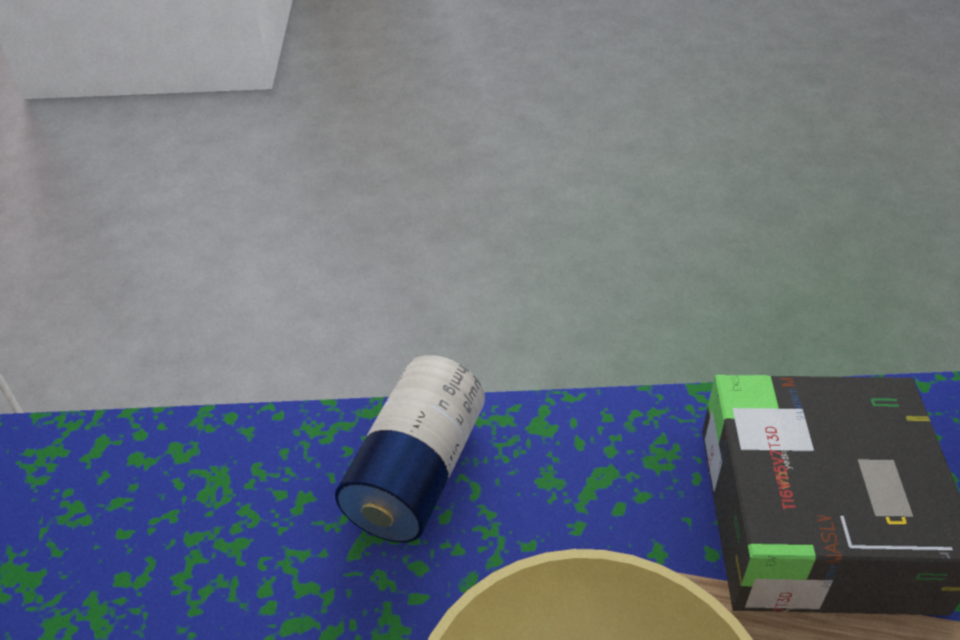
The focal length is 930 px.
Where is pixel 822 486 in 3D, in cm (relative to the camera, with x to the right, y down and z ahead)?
(11.0, 5.3, 29.6)

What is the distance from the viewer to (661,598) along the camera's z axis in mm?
280

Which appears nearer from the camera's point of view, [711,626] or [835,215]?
[711,626]

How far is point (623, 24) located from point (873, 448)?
2.17m

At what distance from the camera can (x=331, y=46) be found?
7.450ft

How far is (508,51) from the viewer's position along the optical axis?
223.3cm

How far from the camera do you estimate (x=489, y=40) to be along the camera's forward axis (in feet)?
7.46

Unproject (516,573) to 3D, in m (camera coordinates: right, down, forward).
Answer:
(0.011, 0.076, 0.278)

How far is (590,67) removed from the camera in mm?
2170

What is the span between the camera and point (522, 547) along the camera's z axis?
32.2 centimetres

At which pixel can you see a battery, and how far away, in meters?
[411,450], 0.313 meters

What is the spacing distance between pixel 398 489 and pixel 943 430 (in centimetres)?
21.1

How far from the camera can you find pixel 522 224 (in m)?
1.76

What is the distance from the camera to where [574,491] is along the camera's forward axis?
338mm

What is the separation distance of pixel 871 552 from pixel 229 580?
20.8cm

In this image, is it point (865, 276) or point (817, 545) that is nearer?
point (817, 545)

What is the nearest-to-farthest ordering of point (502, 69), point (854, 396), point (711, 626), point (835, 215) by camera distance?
point (711, 626) → point (854, 396) → point (835, 215) → point (502, 69)

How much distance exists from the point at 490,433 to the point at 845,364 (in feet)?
4.17
